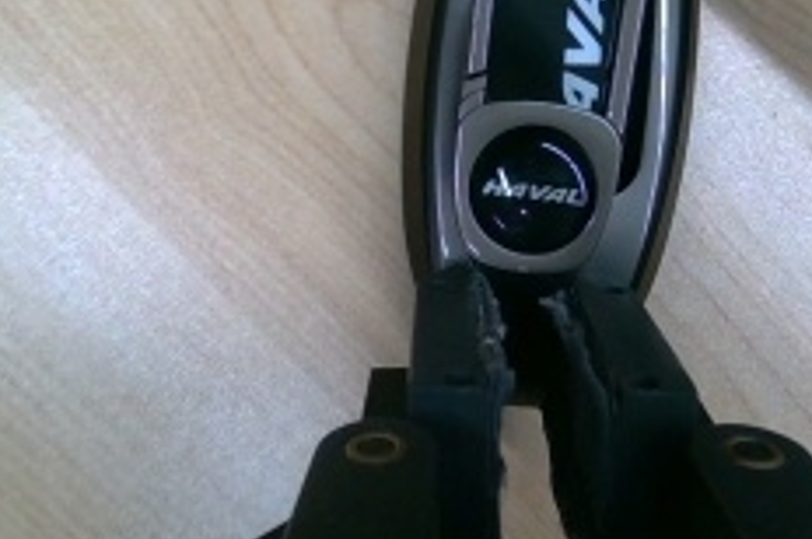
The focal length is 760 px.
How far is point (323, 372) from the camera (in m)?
0.125
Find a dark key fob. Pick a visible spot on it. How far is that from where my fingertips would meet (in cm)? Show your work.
Where the fingertips would meet: at (517, 348), depth ≈ 11.2 cm
Dark key fob: at (554, 22), depth ≈ 8.7 cm
Forward = object depth - fingertip depth = 8.7 - 11.2 = -2.5 cm
Right of the fingertips ≈ 0.2 cm
Down from the fingertips ≈ -3.9 cm
Distance = √(forward² + right² + down²) = √((-2.5)² + 0.2² + (-3.9)²) = 4.6 cm
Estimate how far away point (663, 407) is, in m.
0.075
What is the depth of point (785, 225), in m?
0.127
